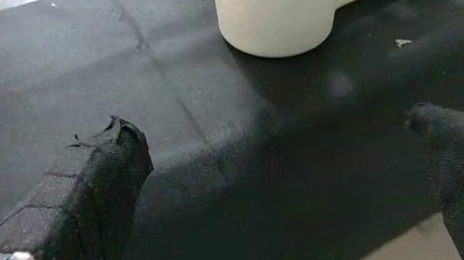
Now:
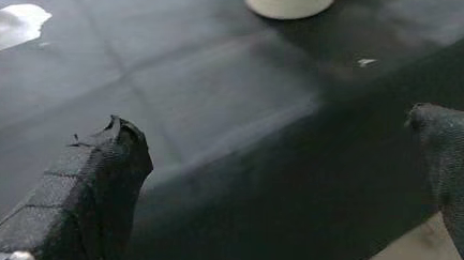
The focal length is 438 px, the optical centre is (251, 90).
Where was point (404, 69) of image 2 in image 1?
[442, 53]
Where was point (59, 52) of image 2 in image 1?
[69, 15]
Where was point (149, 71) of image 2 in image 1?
[166, 40]
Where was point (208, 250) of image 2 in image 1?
[227, 236]
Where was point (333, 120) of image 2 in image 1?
[366, 104]
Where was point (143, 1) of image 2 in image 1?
out of view
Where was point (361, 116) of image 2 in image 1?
[396, 101]
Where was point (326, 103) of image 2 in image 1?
[359, 85]
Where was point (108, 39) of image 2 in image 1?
[122, 3]
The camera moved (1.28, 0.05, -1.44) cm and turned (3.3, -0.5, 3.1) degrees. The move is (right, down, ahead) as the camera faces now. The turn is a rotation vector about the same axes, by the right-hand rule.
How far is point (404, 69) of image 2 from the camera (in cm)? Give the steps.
Same point in image 1: (442, 53)
Lens distortion: small
With the camera's turn undone = (442, 53) rotated by (-3.3, 0.5, -3.1) degrees = (444, 68)
Parallax in x = 444 - 404 = 40 px
Pixels from centre = 444 - 251 = 193 px
Depth = (focal length · move right - pixels from centre · move ahead) / parallax = (438 · 1.28 - 193 · (-1.44)) / 40 = (560.64 - (-277.92)) / 40 = 838.56 / 40 = 21.0 cm
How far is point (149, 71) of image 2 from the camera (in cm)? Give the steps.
Same point in image 1: (166, 40)
Lens distortion: small
With the camera's turn undone = (166, 40) rotated by (-3.3, 0.5, -3.1) degrees = (168, 70)
Parallax in x = 168 - 149 = 19 px
Pixels from centre = 168 - 251 = -83 px
Depth = (focal length · move right - pixels from centre · move ahead) / parallax = (438 · 1.28 - (-83) · (-1.44)) / 19 = (560.64 - 119.52) / 19 = 441.12 / 19 = 23.2 cm
